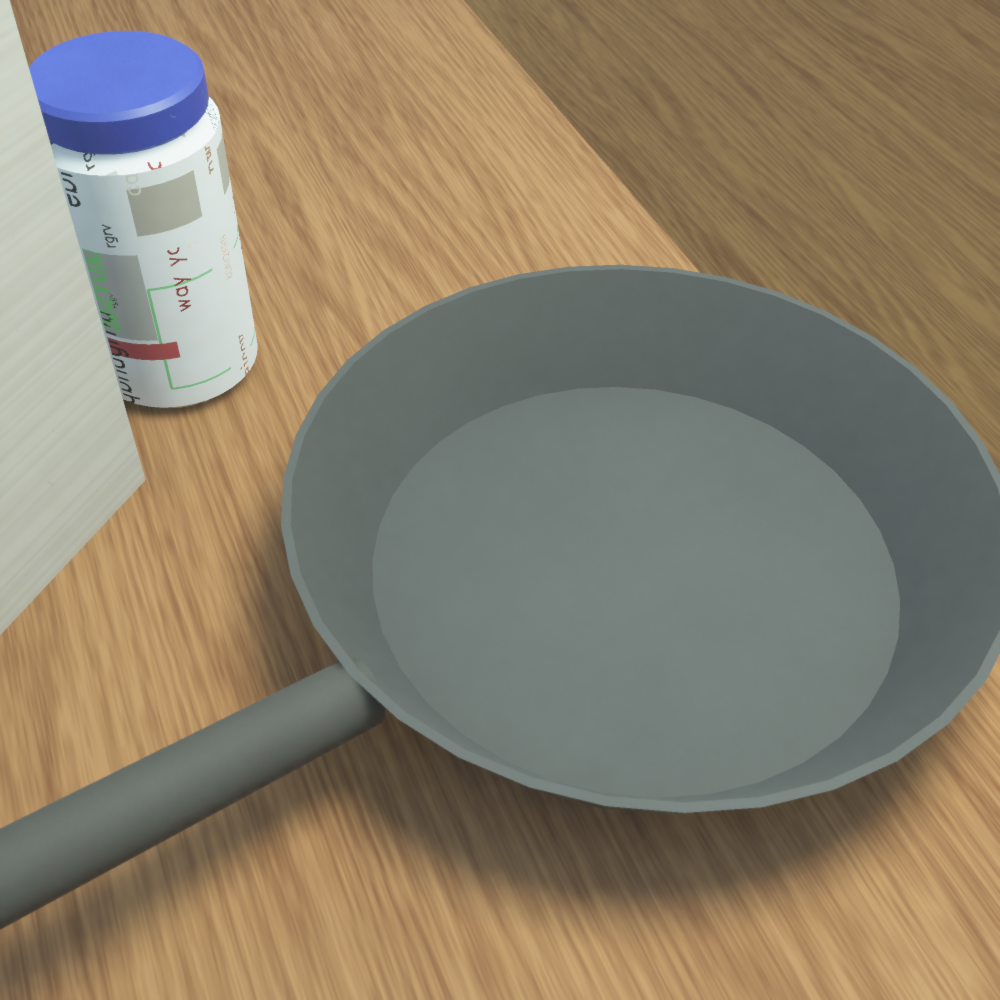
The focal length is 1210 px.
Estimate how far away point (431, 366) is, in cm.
46.4
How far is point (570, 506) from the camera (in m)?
0.448
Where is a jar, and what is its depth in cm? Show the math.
Location: (151, 212)
Edge pixels: (107, 32), (211, 398)
Apparent size = √((211 - 107)² + (398 - 32)²) = 380 px
Physical size ≈ 13.8 cm
Distance from the camera = focal length · physical size / apparent size = 1210 · 13.8 / 380 = 43.9 cm
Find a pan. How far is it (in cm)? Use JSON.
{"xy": [602, 562], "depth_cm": 43.0}
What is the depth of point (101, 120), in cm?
38.9
